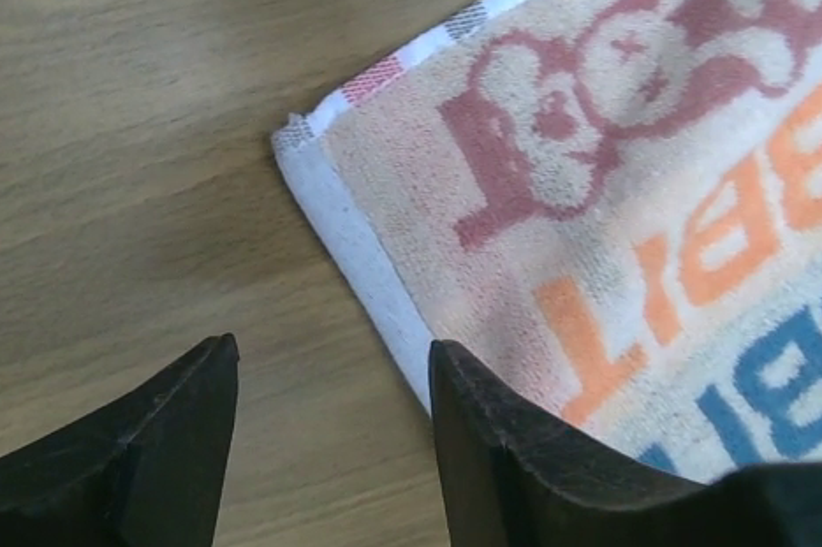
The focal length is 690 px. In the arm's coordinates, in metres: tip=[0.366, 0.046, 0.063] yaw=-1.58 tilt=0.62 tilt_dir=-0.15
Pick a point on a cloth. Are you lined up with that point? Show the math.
Cloth: pixel (629, 178)
Where the gripper would land, going straight down: (322, 284)
Offset right in the picture ≈ 0.087 m
Offset up in the picture ≈ 0.029 m
Picture right, in the arm's axes = (cos(yaw), sin(yaw)) = (cos(-1.58), sin(-1.58)) = (-0.009, -1.000)
Picture up, in the arm's axes = (-sin(yaw), cos(yaw)) = (1.000, -0.009)
Move = offset right · picture right + offset up · picture up = 0.087 · (-0.009, -1.000) + 0.029 · (1.000, -0.009) = (0.028, -0.087) m
Goal = tip + move = (0.366, 0.046) + (0.028, -0.087) = (0.394, -0.041) m
Distance to move = √(0.028² + (-0.087)²) = 0.091 m
Lined up (within 0.02 m)? 0.091 ≥ 0.02, so no
